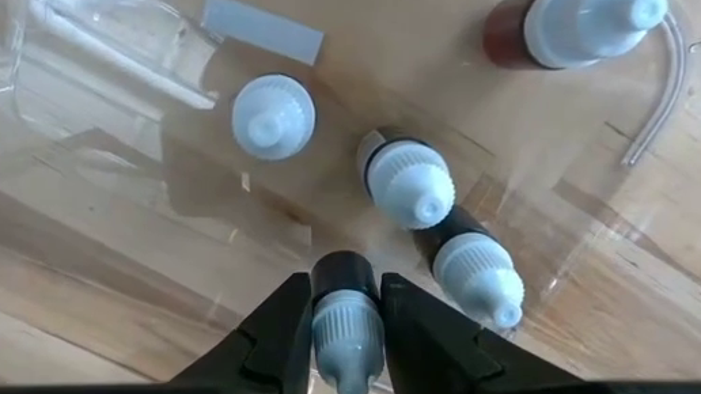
If the white cap near column 275, row 109 and the small bottle near column 401, row 166 traded places, would the white cap near column 275, row 109 then be on the left or right of the small bottle near column 401, row 166 in the photo?
Answer: right
If you traced a finger across the picture starting from its left side, would it hit the white cap near column 275, row 109 after the small bottle near column 401, row 166?
Answer: no
